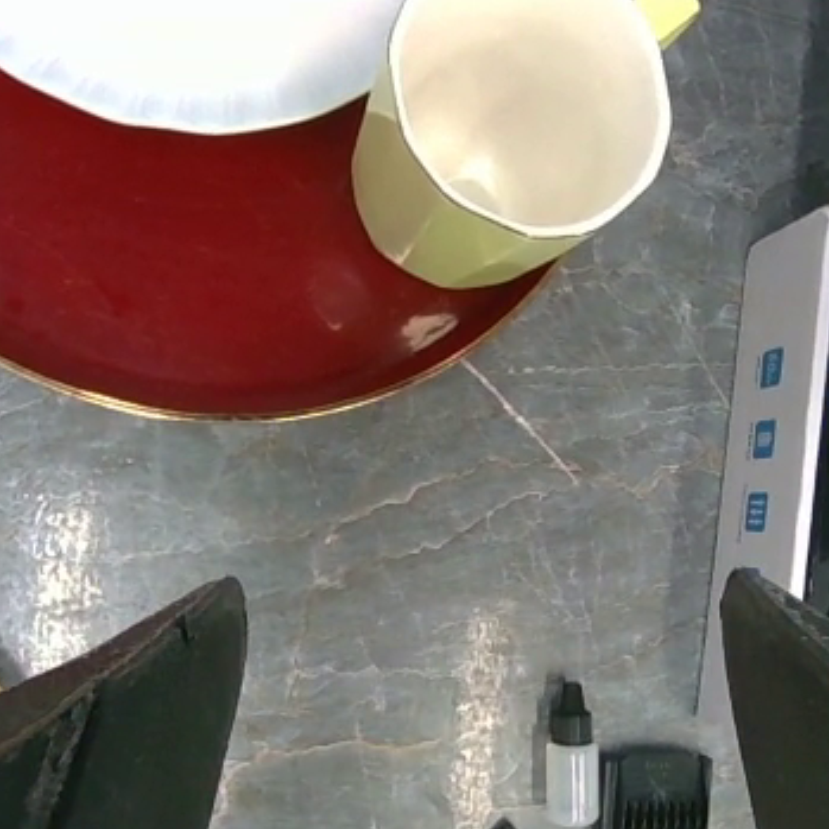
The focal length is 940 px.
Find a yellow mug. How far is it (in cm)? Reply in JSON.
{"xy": [516, 110], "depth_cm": 30.9}
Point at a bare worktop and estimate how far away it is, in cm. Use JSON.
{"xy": [314, 549], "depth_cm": 35.0}
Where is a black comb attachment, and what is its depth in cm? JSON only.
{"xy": [654, 813], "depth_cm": 37.5}
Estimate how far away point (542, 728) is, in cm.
37.5
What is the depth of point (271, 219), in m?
0.343
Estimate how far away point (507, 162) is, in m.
0.335
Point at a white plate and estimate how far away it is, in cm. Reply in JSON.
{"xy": [148, 3], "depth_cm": 30.6}
